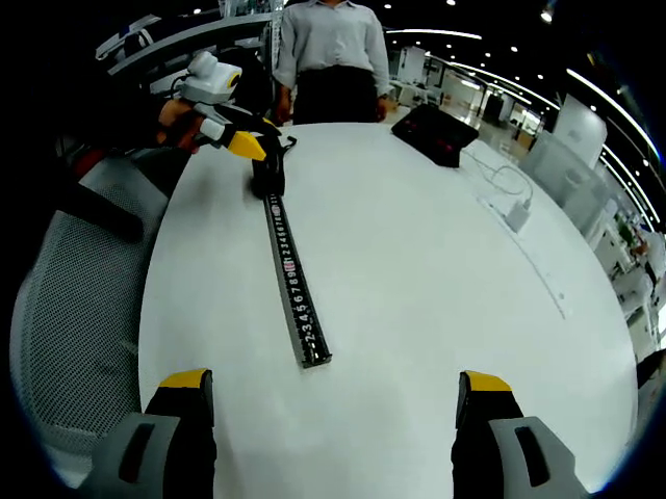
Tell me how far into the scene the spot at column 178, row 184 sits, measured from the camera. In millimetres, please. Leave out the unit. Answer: 361
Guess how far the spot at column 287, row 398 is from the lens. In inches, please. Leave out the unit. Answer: 6.1
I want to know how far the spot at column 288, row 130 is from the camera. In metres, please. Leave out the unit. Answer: 0.538
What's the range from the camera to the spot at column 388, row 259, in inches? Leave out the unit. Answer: 10.0
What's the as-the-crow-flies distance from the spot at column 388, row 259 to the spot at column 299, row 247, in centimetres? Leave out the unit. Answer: 10.7
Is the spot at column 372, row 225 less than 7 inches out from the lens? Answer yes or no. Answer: No
